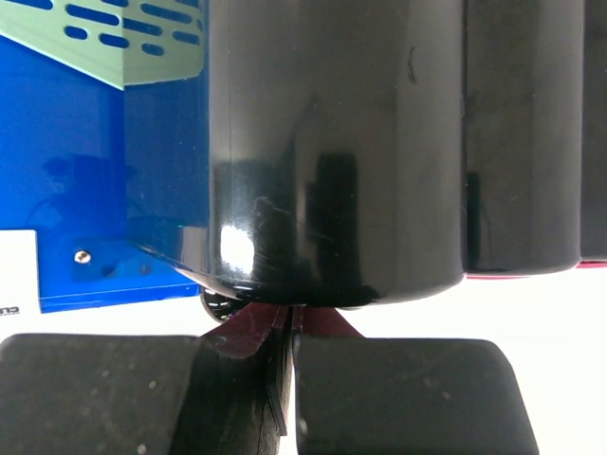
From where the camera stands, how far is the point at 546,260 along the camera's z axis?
97 mm

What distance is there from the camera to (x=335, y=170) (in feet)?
0.24

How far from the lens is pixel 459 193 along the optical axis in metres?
0.09

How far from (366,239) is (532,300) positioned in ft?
0.55

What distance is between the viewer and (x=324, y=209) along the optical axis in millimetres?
76

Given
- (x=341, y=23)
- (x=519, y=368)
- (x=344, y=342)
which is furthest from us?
(x=519, y=368)

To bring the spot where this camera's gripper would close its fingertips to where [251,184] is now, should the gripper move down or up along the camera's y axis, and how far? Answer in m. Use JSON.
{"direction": "up", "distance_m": 0.028}

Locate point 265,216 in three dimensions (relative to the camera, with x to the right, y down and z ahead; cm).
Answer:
(-1.0, -0.2, 7.8)

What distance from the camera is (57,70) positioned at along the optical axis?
0.676 ft

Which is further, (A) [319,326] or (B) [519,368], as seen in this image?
(B) [519,368]

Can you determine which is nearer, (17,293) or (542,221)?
(542,221)

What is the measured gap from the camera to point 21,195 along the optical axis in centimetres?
20.9

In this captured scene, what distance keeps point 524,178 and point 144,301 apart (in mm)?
244

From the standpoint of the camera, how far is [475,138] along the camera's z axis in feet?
0.30

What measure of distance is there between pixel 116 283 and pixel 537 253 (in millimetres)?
239

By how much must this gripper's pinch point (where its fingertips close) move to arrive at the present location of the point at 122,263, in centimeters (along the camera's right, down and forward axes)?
(-11.7, 0.6, 9.2)

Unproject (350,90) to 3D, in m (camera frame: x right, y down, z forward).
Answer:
(0.008, -0.026, 0.073)

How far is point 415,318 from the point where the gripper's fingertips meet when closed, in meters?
0.15

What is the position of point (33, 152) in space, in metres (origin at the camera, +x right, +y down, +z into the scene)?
(-0.157, -0.041, 0.208)

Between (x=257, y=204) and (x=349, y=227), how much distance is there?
0.02 meters

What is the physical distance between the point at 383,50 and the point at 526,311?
0.18 meters

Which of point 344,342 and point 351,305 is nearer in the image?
point 344,342

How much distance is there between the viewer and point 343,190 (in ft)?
0.25

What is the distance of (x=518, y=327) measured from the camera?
0.20m

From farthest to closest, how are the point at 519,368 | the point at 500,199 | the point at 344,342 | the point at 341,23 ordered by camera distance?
the point at 519,368, the point at 500,199, the point at 341,23, the point at 344,342

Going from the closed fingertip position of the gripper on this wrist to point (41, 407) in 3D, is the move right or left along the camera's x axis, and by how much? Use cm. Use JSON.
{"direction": "left", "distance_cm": 1.6}

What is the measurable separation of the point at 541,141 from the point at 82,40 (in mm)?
237
